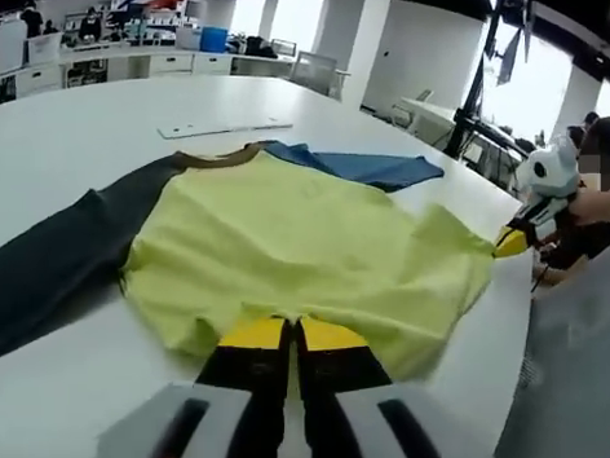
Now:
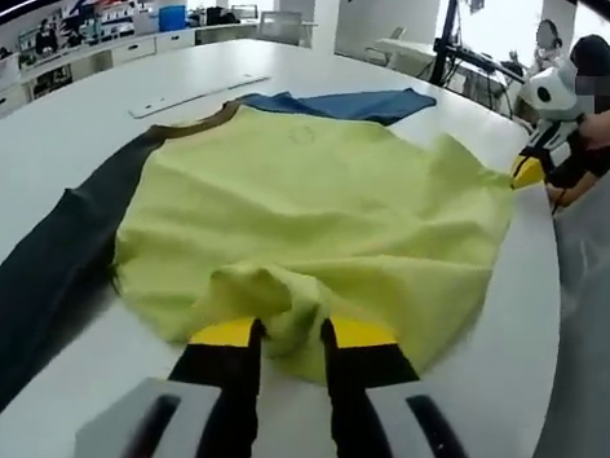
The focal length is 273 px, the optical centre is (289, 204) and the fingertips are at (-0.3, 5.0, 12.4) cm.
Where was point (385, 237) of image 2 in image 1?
[362, 295]
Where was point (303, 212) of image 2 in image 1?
[295, 261]
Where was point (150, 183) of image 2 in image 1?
[168, 205]
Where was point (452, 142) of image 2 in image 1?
[443, 212]
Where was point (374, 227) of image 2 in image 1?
[354, 284]
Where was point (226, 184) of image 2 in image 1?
[234, 223]
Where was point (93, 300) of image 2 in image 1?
[96, 293]
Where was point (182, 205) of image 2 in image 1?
[194, 232]
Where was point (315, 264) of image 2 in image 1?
[298, 308]
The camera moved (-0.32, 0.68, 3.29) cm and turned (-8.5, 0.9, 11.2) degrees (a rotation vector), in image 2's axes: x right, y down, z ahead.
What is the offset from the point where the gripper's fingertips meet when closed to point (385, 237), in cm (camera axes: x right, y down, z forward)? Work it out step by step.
Match in image 1: (362, 295)
Lens distortion: small
Without the rotation = (362, 295) rotated by (8.5, -0.9, -11.2) degrees = (367, 237)
Disparity in x = 367 - 385 = -18 px
Pixels from centre = 367 - 289 = 78 px
Depth = (focal length · move right - pixels from centre · move ahead) / disparity = (273 · (-0.32) - 78 · 3.29) / (-18) = (-87.36 - 256.62) / (-18) = -343.98 / (-18) = 19.1 cm
Right of the camera ≈ 7.1 cm
Down from the camera ≈ 2.4 cm
From the fingertips = (right, down, depth) - fingertips = (7.1, 2.4, 19.1) - (-0.3, 5.0, 12.4) = (7.4, -2.6, 6.7) cm
Would closing now pinch that exact spot? no
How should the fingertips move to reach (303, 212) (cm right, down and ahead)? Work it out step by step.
Match in image 1: (295, 261)
Lens distortion: small
Without the rotation = (295, 261) rotated by (8.5, -0.9, -11.2) degrees = (297, 218)
Disparity in x = 297 - 303 = -6 px, too small to triangulate
Depth ≈ 20.0 cm
Right of the camera = (x - centre x) · depth / focal length = (303 - 289) · 20.0 / 273 = 1.0 cm
Down from the camera = (y - centre y) · depth / focal length = (212 - 204) · 20.0 / 273 = 0.6 cm
From the fingertips = (right, down, depth) - fingertips = (1.0, 0.6, 20.0) - (-0.3, 5.0, 12.4) = (1.3, -4.4, 7.6) cm
Would closing now pinch that exact spot? no
